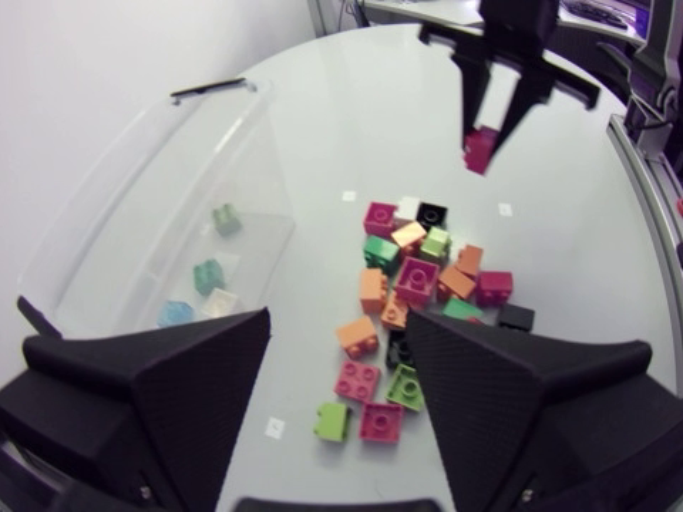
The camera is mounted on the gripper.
<question>How do point (228, 221) and point (283, 60) compare, which is closer to the camera?</question>
<answer>point (228, 221)</answer>
<question>Tell me how far it is between point (488, 142) and point (303, 320). (in centimetres) Number only.</question>
<answer>23.9</answer>
<question>Report the depth value at point (303, 320). (in centimetres) Number only.</question>
<answer>32.1</answer>
<question>what depth is point (454, 275) at
(in centimetres) Number only.</question>
<answer>28.1</answer>
